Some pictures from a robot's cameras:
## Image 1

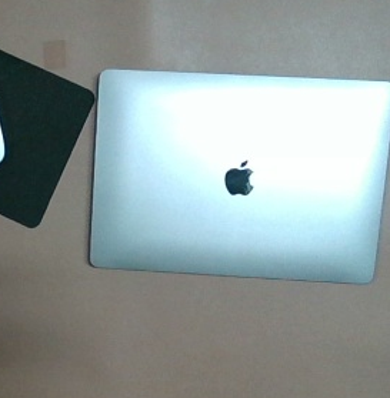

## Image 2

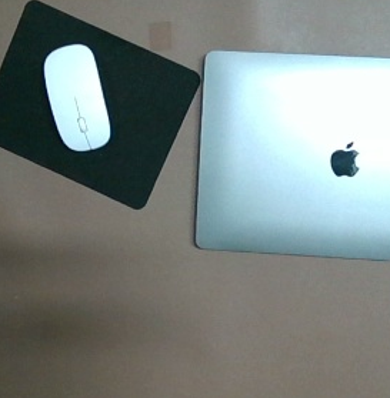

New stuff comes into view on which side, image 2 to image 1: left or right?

Right

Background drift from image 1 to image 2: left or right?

Right

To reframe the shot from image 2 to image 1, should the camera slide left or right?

Right

